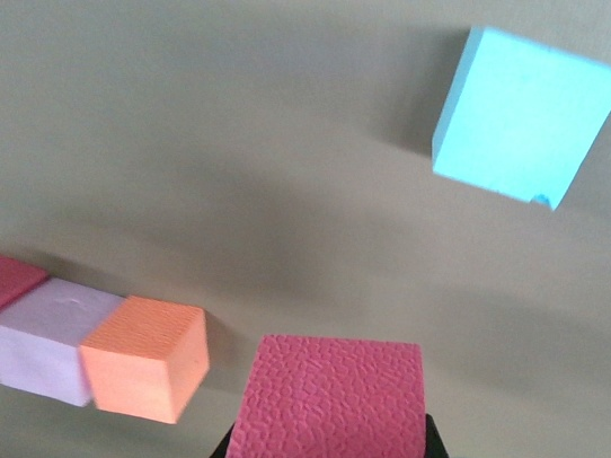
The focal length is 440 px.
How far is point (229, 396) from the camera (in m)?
0.377
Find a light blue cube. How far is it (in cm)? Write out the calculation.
Location: (524, 119)
Endpoints: (502, 194), (549, 47)
Size in pixels = √((549 - 502)² + (194 - 47)²) = 154 px
Real size ≈ 6.0 cm
Distance from the camera = focal length × real size / size in pixels = 440 × 6.0 / 154 = 17.1 cm
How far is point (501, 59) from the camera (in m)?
0.169
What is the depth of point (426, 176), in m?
0.257
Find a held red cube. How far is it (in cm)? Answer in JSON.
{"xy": [327, 406], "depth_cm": 13.9}
